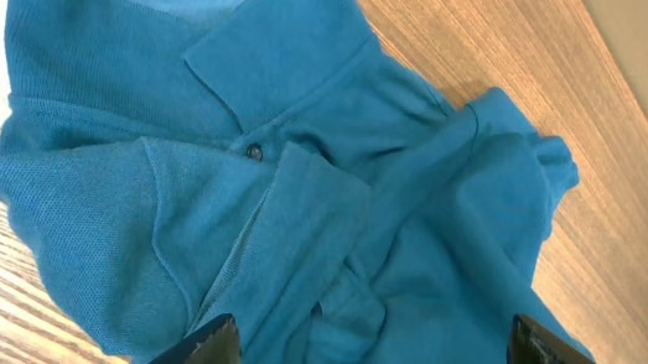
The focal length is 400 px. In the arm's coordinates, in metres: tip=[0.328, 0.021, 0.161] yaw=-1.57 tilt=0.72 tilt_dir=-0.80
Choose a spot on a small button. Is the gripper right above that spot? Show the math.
Small button: pixel (253, 151)
Going straight down, the gripper lands at: (239, 261)
Gap right in the image ≈ 0.016 m
Gap up in the image ≈ 0.061 m
Image right, in the arm's axes = (cos(yaw), sin(yaw)) = (cos(-1.57), sin(-1.57)) = (0.001, -1.000)
Image up, in the arm's axes = (-sin(yaw), cos(yaw)) = (1.000, 0.001)
Move = gap right · image right + gap up · image up = 0.016 · (0.001, -1.000) + 0.061 · (1.000, 0.001) = (0.061, -0.016) m
New position = tip + move = (0.328, 0.021) + (0.061, -0.016) = (0.389, 0.005) m
Distance to move = √(0.061² + (-0.016)²) = 0.063 m
Lined up (within 0.02 m)? 0.063 ≥ 0.02, so no
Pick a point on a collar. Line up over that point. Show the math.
Collar: pixel (278, 42)
Going straight down, the gripper lands at: (239, 261)
Gap right in the image ≈ 0.032 m
Gap up in the image ≈ 0.133 m
Image right, in the arm's axes = (cos(yaw), sin(yaw)) = (cos(-1.57), sin(-1.57)) = (0.001, -1.000)
Image up, in the arm's axes = (-sin(yaw), cos(yaw)) = (1.000, 0.001)
Move = gap right · image right + gap up · image up = 0.032 · (0.001, -1.000) + 0.133 · (1.000, 0.001) = (0.133, -0.032) m
New position = tip + move = (0.328, 0.021) + (0.133, -0.032) = (0.461, -0.011) m
Distance to move = √(0.133² + (-0.032)²) = 0.137 m
Already lined up (within 0.02 m)? 0.137 ≥ 0.02, so no
